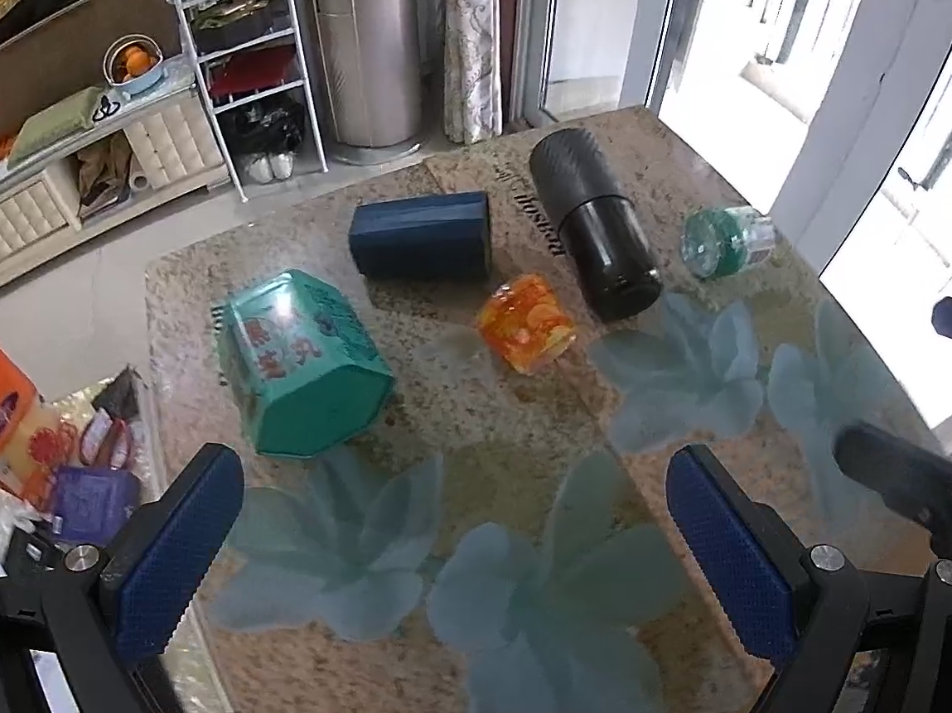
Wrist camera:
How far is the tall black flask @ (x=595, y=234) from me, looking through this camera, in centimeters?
That's 40.3 centimeters.
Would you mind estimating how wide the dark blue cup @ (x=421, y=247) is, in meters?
Something like 0.071 meters.
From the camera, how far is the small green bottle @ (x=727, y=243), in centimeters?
Roughly 40.8 centimeters.
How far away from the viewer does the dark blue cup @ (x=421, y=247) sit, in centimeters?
Maybe 41.1 centimeters.
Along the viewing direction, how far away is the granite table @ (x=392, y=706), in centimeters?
The granite table @ (x=392, y=706) sits about 25.4 centimeters away.
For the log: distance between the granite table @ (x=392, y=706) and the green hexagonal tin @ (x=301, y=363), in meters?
Roughly 0.236 meters in a straight line.
